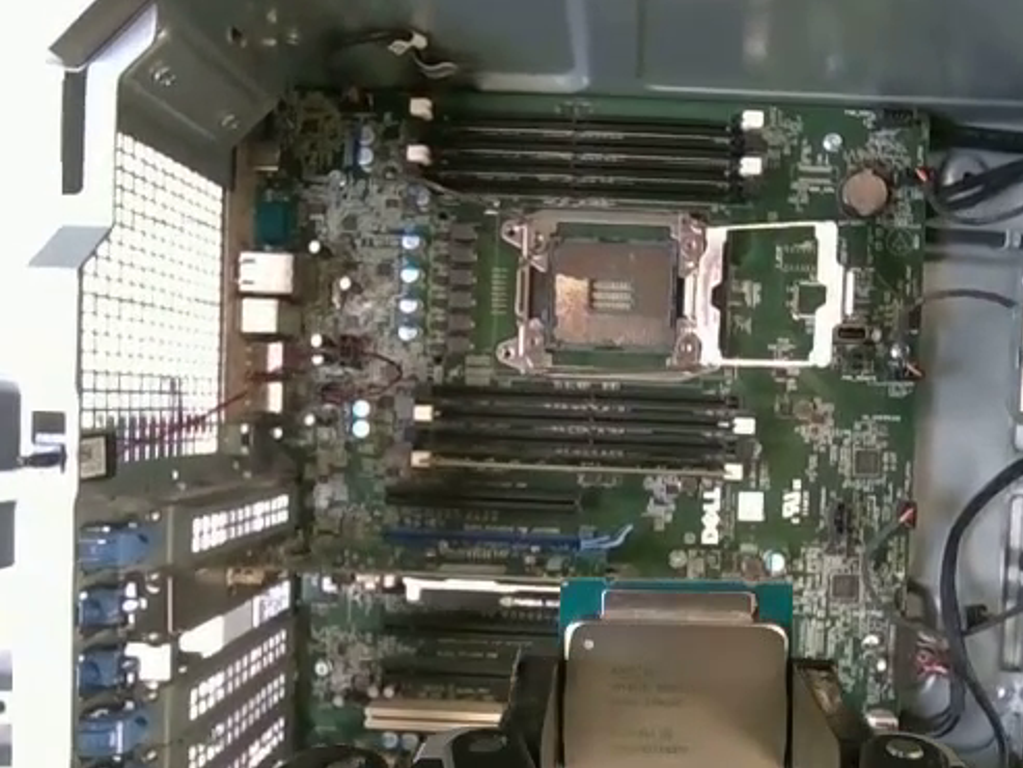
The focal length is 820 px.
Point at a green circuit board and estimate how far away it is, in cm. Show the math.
Position in the image: (534, 412)
Endpoints: (297, 383), (913, 406)
Size in the image = √((913 - 297)² + (406 - 383)²) = 616 px
True size ≈ 28.5 cm
Distance from the camera = focal length × true size / size in the image = 820 × 28.5 / 616 = 37.9 cm
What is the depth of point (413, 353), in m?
0.38
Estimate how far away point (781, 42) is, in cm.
32.0
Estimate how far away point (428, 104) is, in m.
0.36
